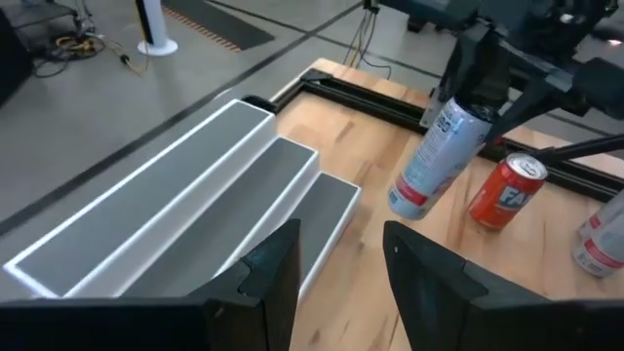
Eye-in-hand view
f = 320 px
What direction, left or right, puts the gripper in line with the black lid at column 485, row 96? Right
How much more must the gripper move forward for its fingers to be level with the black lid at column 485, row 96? ~23.6 centimetres
